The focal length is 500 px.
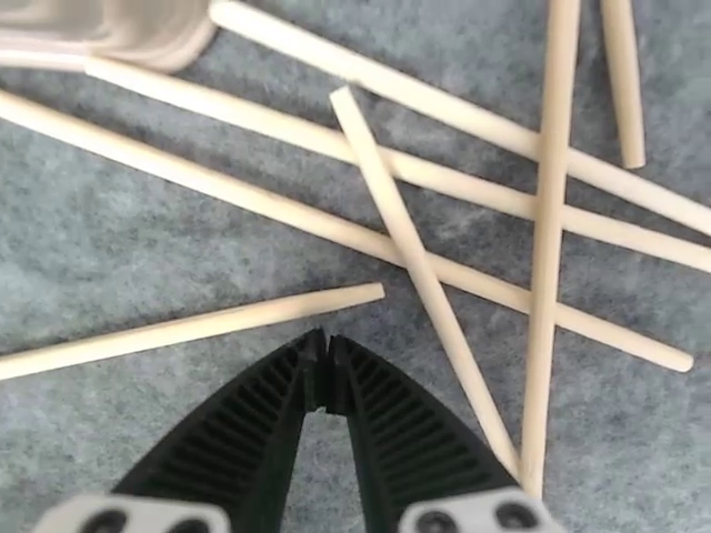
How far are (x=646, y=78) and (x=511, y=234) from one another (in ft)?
0.158

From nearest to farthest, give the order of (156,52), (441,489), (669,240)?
1. (441,489)
2. (156,52)
3. (669,240)

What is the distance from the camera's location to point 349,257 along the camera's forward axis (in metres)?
0.129

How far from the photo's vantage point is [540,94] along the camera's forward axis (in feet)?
0.398

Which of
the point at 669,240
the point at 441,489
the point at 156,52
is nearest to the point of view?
the point at 441,489

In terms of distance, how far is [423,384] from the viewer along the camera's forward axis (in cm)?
14.0

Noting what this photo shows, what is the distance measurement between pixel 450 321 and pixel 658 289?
58mm

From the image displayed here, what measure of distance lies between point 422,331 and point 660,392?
74 millimetres

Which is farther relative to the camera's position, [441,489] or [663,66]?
[663,66]

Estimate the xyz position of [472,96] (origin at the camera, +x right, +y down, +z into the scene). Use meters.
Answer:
(0.029, -0.039, 0.120)

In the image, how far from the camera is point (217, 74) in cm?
11.5

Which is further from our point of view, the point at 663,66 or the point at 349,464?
the point at 349,464

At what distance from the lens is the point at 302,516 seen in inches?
5.95

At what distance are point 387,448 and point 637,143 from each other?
9.4cm

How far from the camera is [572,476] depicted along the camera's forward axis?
15.4 cm

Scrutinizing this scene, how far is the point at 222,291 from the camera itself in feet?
0.423

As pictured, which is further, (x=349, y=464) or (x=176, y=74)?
(x=349, y=464)

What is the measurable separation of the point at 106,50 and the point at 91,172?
0.027 metres

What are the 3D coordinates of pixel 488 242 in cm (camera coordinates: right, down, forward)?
(3.6, -0.5, 13.1)

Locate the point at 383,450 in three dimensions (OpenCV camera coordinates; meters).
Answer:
(0.006, 0.033, 0.088)

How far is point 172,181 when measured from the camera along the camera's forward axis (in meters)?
0.120

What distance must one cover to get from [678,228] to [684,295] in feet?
0.064

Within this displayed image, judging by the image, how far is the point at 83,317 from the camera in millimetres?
128
